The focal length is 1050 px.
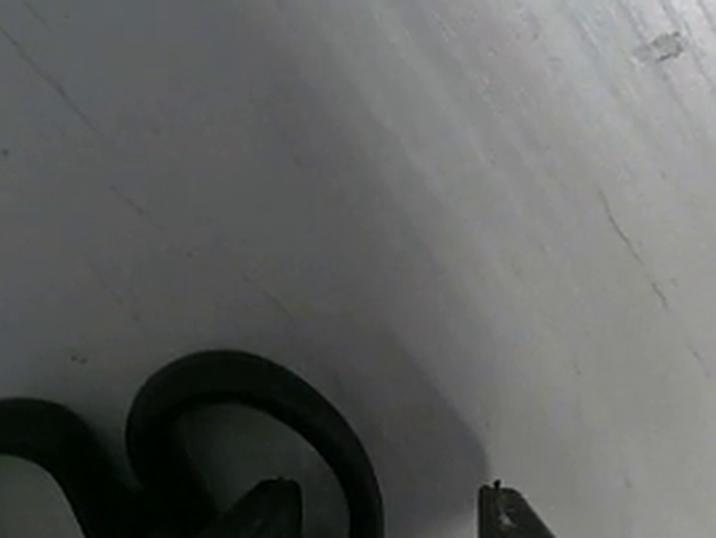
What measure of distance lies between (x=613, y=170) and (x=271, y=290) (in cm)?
4.6

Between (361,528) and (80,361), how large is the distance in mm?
46

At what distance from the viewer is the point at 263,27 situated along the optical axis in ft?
0.402

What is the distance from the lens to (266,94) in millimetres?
126

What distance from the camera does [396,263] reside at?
13.6 centimetres

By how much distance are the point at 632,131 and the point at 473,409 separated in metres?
0.044

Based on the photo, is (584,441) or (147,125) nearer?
(147,125)

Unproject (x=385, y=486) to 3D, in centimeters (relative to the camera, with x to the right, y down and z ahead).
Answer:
(0.4, 3.2, 15.2)

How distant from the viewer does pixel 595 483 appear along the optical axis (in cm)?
15.3

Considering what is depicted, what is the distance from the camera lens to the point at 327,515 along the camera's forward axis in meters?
0.151

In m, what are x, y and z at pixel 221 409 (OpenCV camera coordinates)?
(-0.019, 0.019, 0.144)

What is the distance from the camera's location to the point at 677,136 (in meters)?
0.129

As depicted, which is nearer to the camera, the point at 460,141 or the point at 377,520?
the point at 460,141

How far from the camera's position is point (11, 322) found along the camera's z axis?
138 millimetres

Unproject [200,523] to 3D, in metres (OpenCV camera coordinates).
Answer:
(-0.022, 0.036, 0.148)

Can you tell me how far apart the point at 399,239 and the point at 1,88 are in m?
0.050

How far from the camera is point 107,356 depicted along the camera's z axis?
0.462 feet

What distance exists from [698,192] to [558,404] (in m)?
0.035

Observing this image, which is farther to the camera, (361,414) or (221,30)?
(361,414)

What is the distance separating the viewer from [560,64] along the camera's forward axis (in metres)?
0.125

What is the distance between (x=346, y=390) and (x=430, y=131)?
3.9cm
